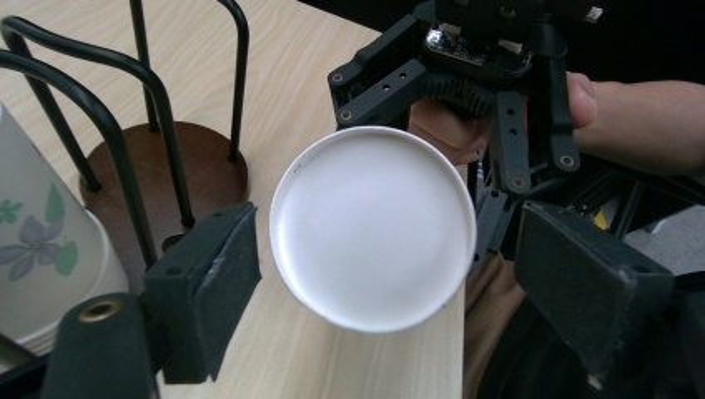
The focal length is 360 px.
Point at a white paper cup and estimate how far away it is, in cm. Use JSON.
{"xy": [373, 228], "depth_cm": 9.2}
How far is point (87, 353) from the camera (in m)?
0.052
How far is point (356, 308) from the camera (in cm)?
9.1
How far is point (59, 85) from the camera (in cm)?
12.5
